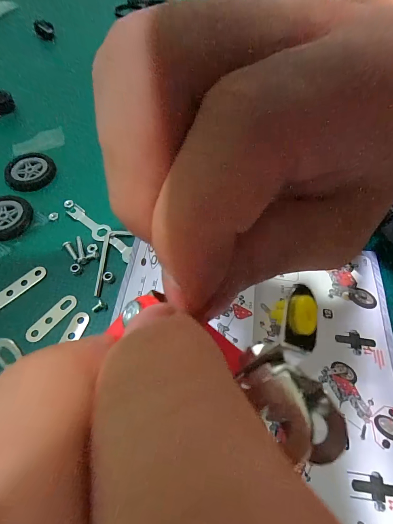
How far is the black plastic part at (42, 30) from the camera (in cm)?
33.9
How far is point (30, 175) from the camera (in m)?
0.224
